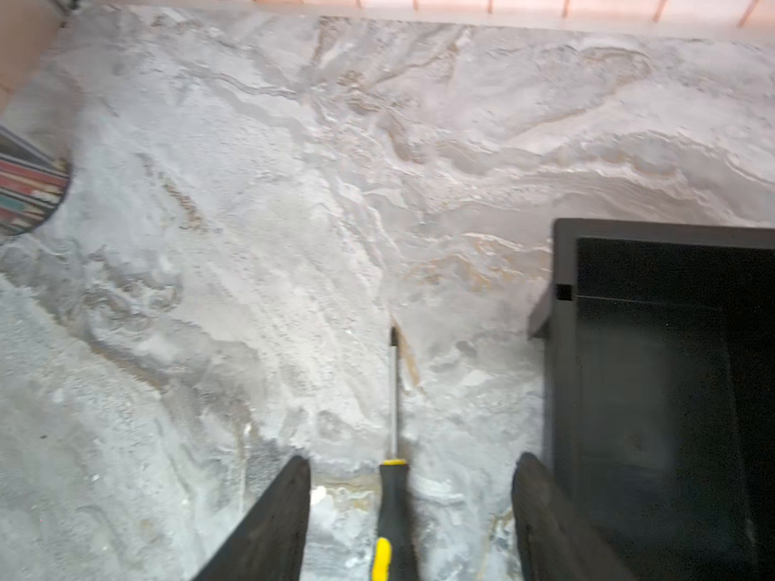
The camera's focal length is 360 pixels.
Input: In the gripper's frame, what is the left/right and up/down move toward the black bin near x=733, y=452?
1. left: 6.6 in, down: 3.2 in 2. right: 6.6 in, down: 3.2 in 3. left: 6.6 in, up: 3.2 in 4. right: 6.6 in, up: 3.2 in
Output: 2
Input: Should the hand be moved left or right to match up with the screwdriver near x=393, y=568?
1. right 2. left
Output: 2
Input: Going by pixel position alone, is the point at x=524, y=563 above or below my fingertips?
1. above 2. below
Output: 2
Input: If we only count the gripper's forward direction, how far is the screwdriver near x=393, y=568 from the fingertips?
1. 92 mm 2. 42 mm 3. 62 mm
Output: 2
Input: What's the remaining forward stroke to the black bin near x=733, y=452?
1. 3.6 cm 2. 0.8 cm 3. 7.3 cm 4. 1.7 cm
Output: 3
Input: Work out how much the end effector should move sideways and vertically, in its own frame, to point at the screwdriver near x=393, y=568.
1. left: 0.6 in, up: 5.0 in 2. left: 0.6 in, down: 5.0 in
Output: 2
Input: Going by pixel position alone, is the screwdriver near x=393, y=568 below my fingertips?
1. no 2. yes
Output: 2
